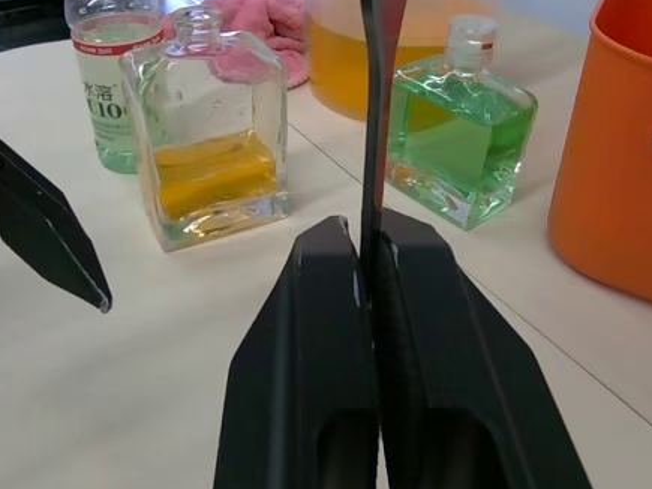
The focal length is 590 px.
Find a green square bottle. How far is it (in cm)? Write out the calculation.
Location: (460, 120)
Edges: (432, 208), (487, 18)
Apparent span = √((487 - 432)² + (208 - 18)²) = 198 px
Actual span ≈ 12.9 cm
Distance = focal length · actual span / apparent span = 590 · 12.9 / 198 = 38.4 cm
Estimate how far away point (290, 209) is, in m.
0.406
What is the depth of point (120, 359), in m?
0.299
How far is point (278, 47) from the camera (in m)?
0.589
